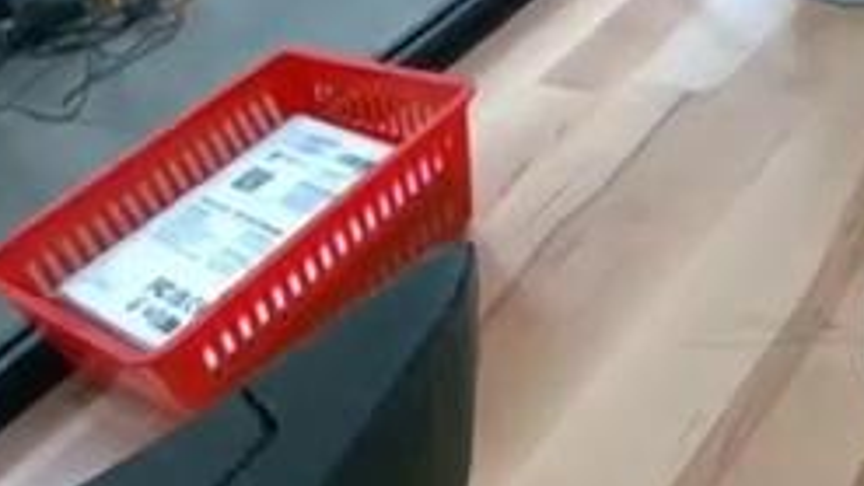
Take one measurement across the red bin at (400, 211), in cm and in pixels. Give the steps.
Physical span: about 19.4 cm
Edges: (64, 350), (461, 81)
Apparent span = sqrt((461 - 64)^2 + (350 - 81)^2) = 480 px
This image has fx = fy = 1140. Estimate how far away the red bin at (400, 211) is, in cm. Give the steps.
Depth = focal length * physical span / apparent span = 1140 * 19.4 / 480 = 46.1 cm
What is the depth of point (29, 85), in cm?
281.6
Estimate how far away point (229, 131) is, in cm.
55.0
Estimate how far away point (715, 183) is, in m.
0.528
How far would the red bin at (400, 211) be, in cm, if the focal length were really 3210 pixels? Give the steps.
Depth = focal length * physical span / apparent span = 3210 * 19.4 / 480 = 129.7 cm
